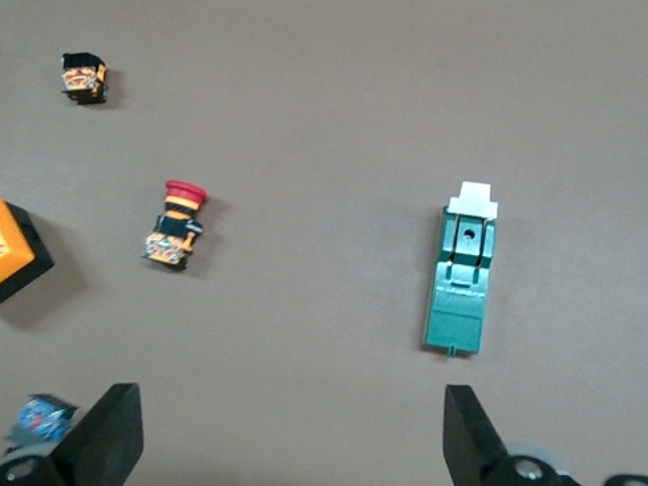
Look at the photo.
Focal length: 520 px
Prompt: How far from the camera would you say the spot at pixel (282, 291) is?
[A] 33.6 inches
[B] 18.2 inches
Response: [B] 18.2 inches

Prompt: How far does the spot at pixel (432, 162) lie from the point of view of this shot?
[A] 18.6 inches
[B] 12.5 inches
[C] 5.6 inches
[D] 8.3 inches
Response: [A] 18.6 inches

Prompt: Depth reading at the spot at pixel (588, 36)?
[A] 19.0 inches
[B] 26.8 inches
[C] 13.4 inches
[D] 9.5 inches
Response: [A] 19.0 inches

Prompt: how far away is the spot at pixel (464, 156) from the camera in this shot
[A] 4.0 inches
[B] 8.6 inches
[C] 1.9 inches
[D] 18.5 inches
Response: [D] 18.5 inches

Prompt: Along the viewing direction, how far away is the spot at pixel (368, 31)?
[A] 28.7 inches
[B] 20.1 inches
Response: [B] 20.1 inches

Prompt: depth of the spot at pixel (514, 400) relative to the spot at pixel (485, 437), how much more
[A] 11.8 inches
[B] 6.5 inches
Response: [A] 11.8 inches

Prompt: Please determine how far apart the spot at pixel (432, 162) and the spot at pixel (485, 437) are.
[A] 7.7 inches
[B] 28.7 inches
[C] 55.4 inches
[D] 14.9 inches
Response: [D] 14.9 inches

